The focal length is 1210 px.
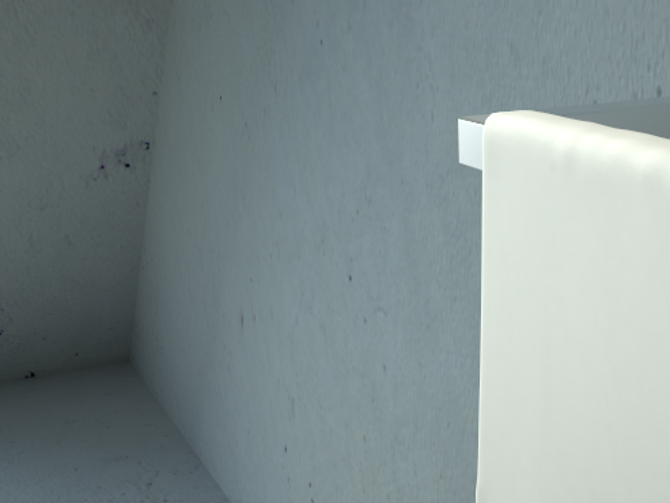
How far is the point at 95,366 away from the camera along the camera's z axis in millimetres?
2973

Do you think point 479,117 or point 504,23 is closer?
point 479,117

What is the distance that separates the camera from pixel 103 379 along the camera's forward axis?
2877 millimetres

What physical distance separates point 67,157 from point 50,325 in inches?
21.1

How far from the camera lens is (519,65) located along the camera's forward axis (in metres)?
1.04

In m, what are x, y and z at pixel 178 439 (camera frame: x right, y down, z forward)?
(-0.31, 0.38, 2.51)

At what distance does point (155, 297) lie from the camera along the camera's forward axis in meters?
2.62

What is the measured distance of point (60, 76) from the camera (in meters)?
2.24

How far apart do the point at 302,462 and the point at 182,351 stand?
705 millimetres

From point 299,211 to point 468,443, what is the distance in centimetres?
51

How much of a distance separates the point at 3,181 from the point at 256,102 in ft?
2.69

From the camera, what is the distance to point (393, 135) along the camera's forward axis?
4.34ft

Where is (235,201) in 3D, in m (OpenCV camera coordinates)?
(-0.16, -0.08, 1.95)

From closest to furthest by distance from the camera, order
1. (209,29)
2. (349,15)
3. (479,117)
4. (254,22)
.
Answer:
(479,117) < (349,15) < (254,22) < (209,29)

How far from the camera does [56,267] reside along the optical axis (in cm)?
265

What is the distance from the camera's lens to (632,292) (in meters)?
0.57

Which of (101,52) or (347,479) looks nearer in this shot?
(347,479)

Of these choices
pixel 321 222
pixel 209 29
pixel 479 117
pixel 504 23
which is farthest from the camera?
pixel 209 29

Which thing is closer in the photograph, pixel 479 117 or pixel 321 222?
pixel 479 117

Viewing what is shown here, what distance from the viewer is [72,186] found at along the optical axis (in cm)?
248

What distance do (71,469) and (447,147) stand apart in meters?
1.44

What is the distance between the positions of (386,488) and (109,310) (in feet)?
4.81

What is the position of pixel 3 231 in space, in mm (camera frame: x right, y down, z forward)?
(-672, -43, 2513)
